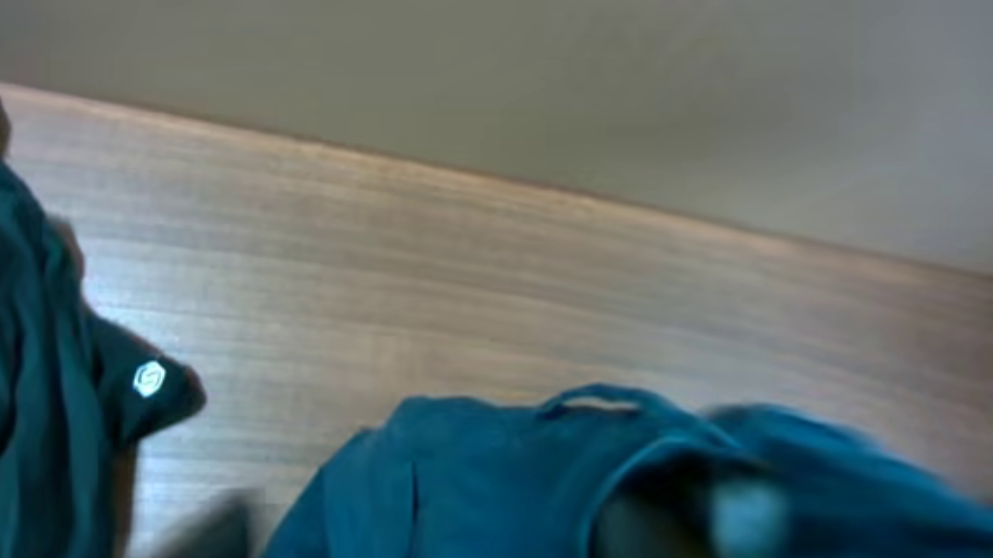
Operator: How far to the left or right of where the gripper is pointing is the small white label? Roughly is fine. Write numbers in words.
Robot: left by seventeen centimetres
Operator: How far should the end effector advance along its axis to be level with the small white label? Roughly is fine. Write numbers in words.
Robot: twenty-two centimetres
Operator: Operator check: the cloth seen at (23, 390) left or right of TCP?
Robot: left
Operator: How far away along the pointing direction is the cloth seen at (23, 390) from the gripper fingertips? Roughly is fine. Write numbers in words.
Robot: eighteen centimetres
